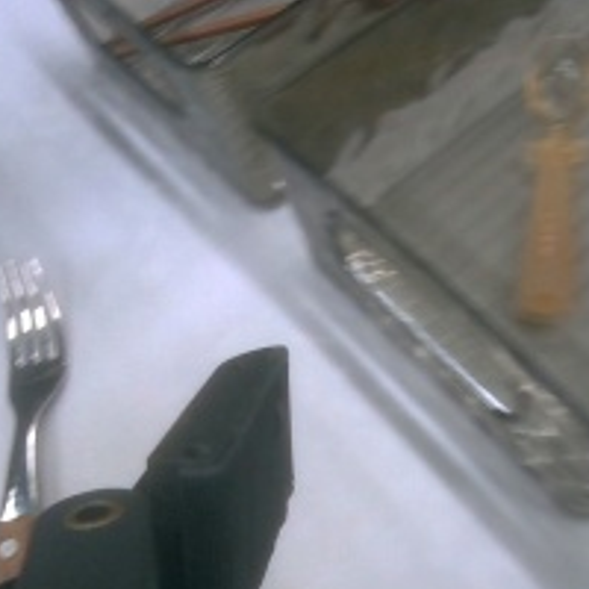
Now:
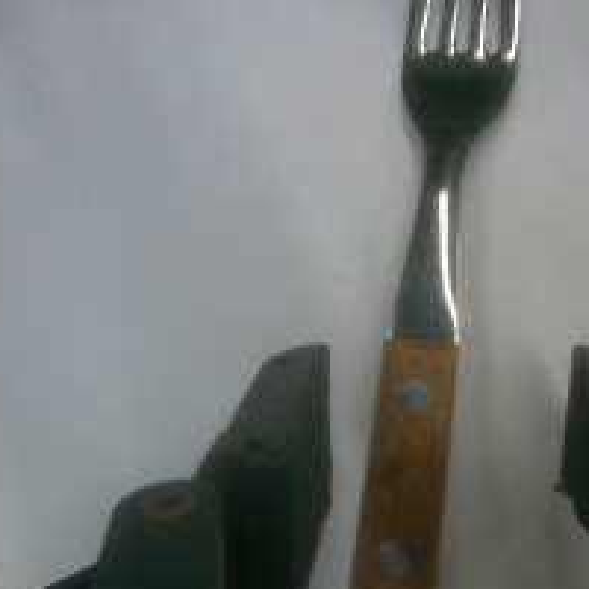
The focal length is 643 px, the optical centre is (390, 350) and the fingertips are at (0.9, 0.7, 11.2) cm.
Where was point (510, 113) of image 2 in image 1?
[66, 385]
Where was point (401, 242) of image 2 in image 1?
[6, 465]
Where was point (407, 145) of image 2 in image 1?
[13, 417]
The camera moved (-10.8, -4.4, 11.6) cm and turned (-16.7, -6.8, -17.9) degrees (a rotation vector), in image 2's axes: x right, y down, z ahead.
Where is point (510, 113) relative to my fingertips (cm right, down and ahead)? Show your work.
Match in image 1: (66, 385)
Lens distortion: small
Corrected for the turn = (66, 385) rotated by (16.7, 6.8, 17.9) degrees = (177, 110)
Parallax in x = 177 - 510 = -333 px
Pixels from centre = 177 - 390 = -213 px
Depth = (focal length · move right - pixels from centre · move ahead) / parallax = (643 · (-10.8) - (-213) · 11.6) / (-333) = (-6944.4 - (-2470.8)) / (-333) = -4473.6 / (-333) = 13.4 cm
Right of the camera = (x - centre x) · depth / focal length = (510 - 390) · 13.4 / 643 = 2.5 cm
Down from the camera = (y - centre y) · depth / focal length = (113 - 350) · 13.4 / 643 = -4.9 cm
From the fingertips = (right, down, depth) - fingertips = (2.5, -4.9, 13.4) - (0.9, 0.7, 11.2) = (1.6, -5.6, 2.2) cm
If I closed now, would that point be between the fingertips? no
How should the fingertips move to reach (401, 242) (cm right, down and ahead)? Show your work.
Match in image 1: (6, 465)
Lens distortion: small
Corrected for the turn = (6, 465) rotated by (16.7, 6.8, 17.9) degrees = (110, 171)
Parallax in x = 110 - 401 = -291 px
Pixels from centre = 110 - 390 = -280 px
Depth = (focal length · move right - pixels from centre · move ahead) / parallax = (643 · (-10.8) - (-280) · 11.6) / (-291) = (-6944.4 - (-3248)) / (-291) = -3696.4 / (-291) = 12.7 cm
Right of the camera = (x - centre x) · depth / focal length = (401 - 390) · 12.7 / 643 = 0.2 cm
Down from the camera = (y - centre y) · depth / focal length = (242 - 350) · 12.7 / 643 = -2.1 cm
From the fingertips = (right, down, depth) - fingertips = (0.2, -2.1, 12.7) - (0.9, 0.7, 11.2) = (-0.7, -2.8, 1.5) cm
If I closed now, would that point be between the fingertips? no
